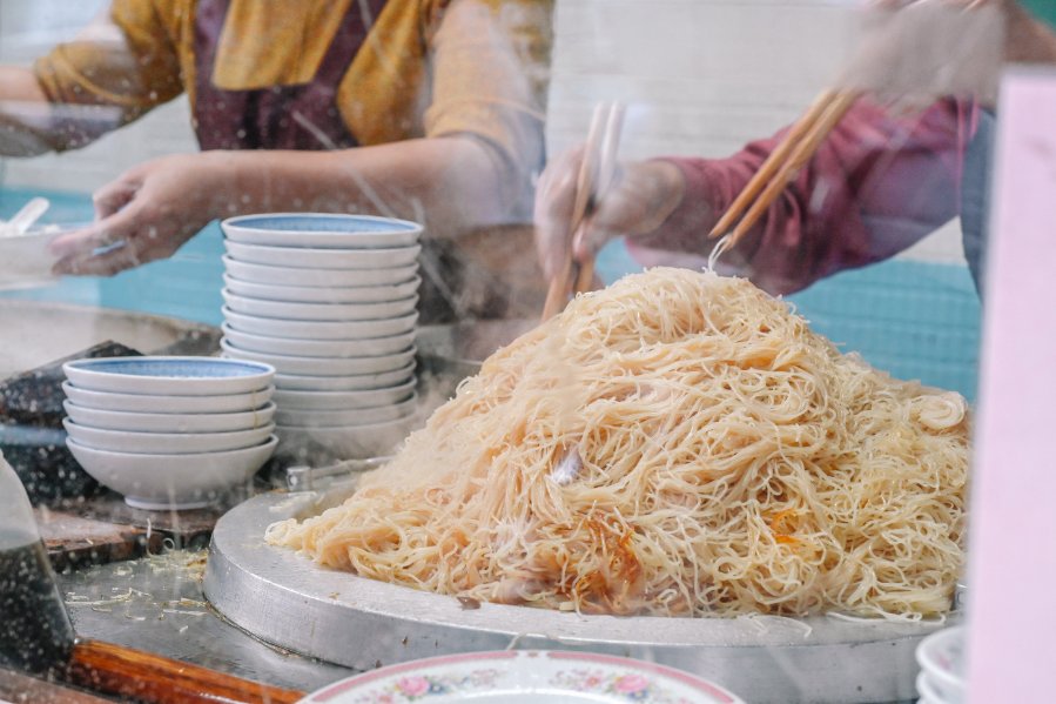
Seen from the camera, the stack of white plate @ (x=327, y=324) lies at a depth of 4.3 feet.
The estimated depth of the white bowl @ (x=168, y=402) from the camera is 4.1 feet.
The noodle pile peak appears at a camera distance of 3.4 feet.
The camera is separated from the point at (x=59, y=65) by 5.1 feet.
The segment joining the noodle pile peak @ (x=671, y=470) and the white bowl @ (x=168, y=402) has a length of 1.3 feet.
